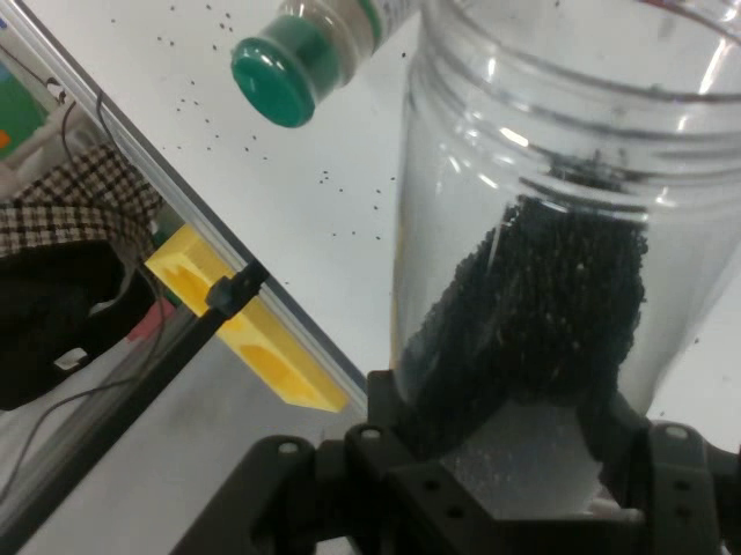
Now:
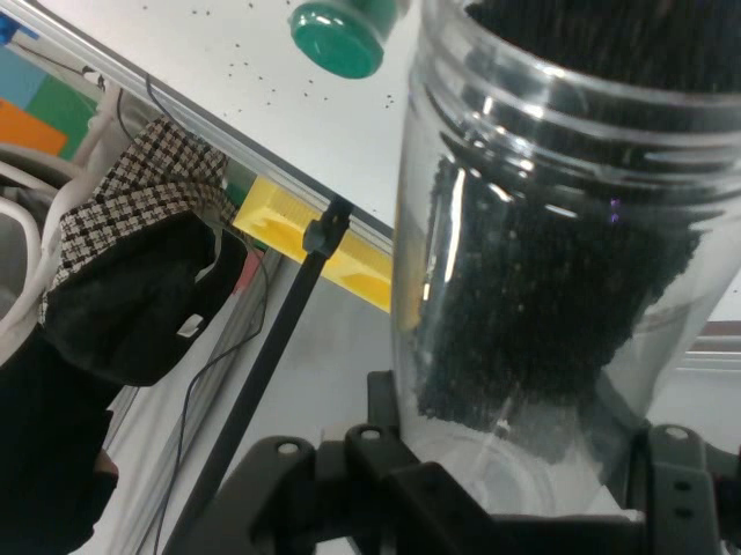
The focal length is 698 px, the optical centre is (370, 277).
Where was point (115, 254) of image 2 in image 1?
[14, 263]
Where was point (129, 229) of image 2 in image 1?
[37, 242]
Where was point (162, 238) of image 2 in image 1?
[69, 259]
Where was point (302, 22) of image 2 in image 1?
[245, 55]
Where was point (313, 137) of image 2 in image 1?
[244, 193]
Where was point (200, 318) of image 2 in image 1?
[84, 353]
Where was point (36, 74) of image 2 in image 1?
[2, 73]
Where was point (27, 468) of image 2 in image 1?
out of view
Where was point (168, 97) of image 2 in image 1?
[115, 119]
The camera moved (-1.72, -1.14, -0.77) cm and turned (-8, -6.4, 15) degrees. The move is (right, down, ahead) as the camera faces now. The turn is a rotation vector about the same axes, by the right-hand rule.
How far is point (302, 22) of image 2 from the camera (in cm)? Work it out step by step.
In image 1: (245, 55)
Lens distortion: small
Corrected for the turn = (245, 55) rotated by (8, 6.4, -15) degrees = (251, -20)
Disparity in x = 251 - 302 = -51 px
Pixels from centre = 251 - 370 = -119 px
Depth = (focal length * move right - pixels from centre * move ahead) / disparity = (698 * (-1.72) - (-119) * (-0.77)) / (-51) = (-1200.56 - 91.63) / (-51) = -1292.19 / (-51) = 25.3 cm
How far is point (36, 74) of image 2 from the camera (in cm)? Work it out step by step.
In image 1: (2, 73)
Lens distortion: small
Corrected for the turn = (2, 73) rotated by (8, 6.4, -15) degrees = (32, 71)
Disparity in x = 32 - 36 = -4 px, too small to triangulate
Depth ≈ 219.3 cm
